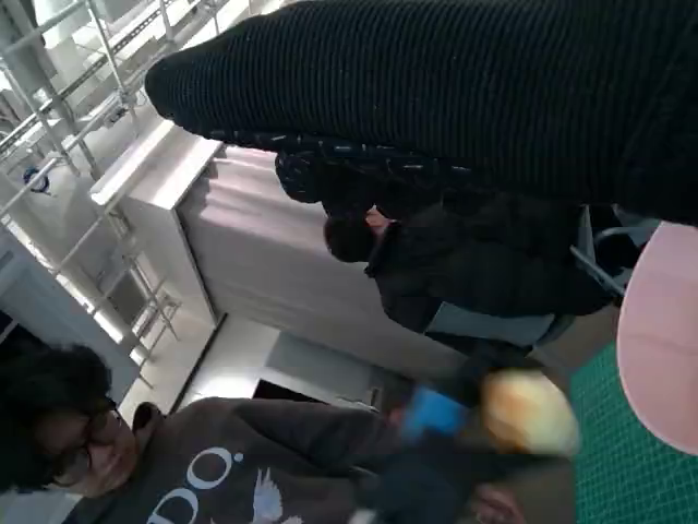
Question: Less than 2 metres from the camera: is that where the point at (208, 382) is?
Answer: no

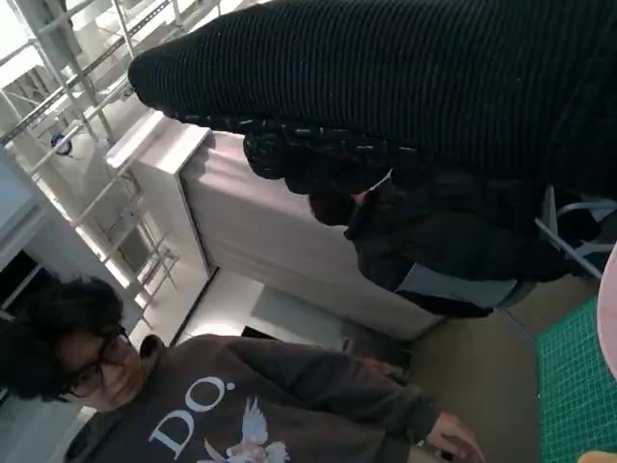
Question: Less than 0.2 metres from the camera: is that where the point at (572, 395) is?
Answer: no

